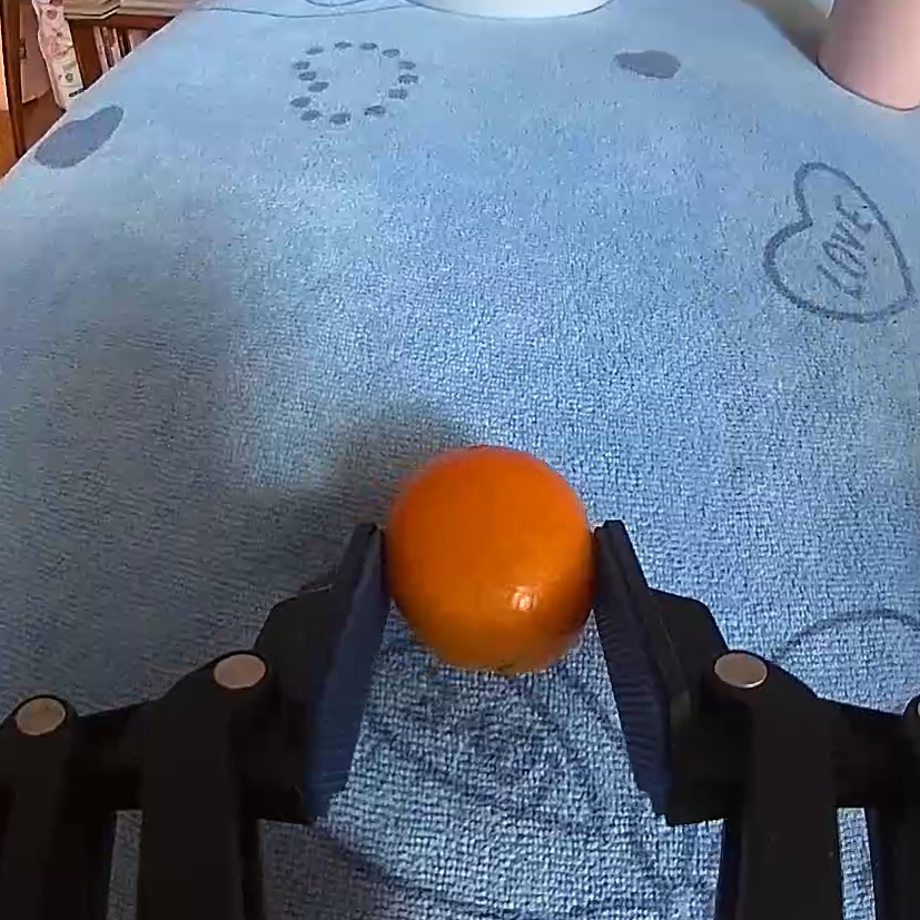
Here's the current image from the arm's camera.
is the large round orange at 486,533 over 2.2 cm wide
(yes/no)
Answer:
yes
